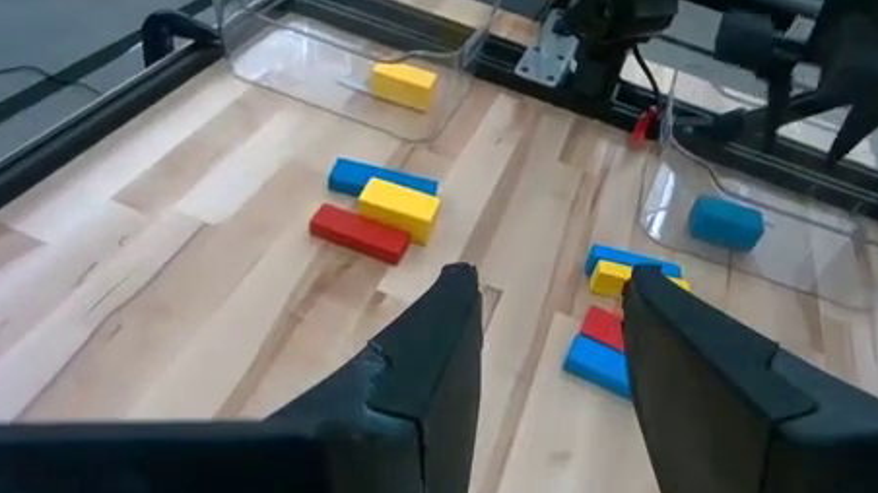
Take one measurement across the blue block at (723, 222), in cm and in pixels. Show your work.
Actual span ≈ 6.7 cm
Endpoints: (690, 212), (763, 234)
Span in the image = sqrt((763 - 690)^2 + (234 - 212)^2) = 76 px
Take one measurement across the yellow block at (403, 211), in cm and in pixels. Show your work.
Actual span ≈ 6.4 cm
Endpoints: (359, 197), (435, 222)
Span in the image = sqrt((435 - 359)^2 + (222 - 197)^2) = 80 px
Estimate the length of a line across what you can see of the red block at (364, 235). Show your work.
Actual span ≈ 7.7 cm
Endpoints: (314, 217), (405, 250)
Span in the image = sqrt((405 - 314)^2 + (250 - 217)^2) = 97 px
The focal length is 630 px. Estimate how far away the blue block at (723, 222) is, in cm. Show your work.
Distance = focal length * actual span / span in the image = 630 * 6.7 / 76 = 55.5 cm
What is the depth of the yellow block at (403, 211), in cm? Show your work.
Distance = focal length * actual span / span in the image = 630 * 6.4 / 80 = 50.4 cm
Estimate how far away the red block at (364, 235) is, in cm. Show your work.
Distance = focal length * actual span / span in the image = 630 * 7.7 / 97 = 50.0 cm
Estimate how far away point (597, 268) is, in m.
0.51
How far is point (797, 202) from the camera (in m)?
0.67
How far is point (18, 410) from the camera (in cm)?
35.6
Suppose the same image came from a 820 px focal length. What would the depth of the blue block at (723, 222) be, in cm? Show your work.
Distance = focal length * actual span / span in the image = 820 * 6.7 / 76 = 72.3 cm
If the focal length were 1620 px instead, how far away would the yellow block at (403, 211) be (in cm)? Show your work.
Distance = focal length * actual span / span in the image = 1620 * 6.4 / 80 = 129.6 cm
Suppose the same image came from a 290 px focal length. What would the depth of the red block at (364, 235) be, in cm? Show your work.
Distance = focal length * actual span / span in the image = 290 * 7.7 / 97 = 23.0 cm
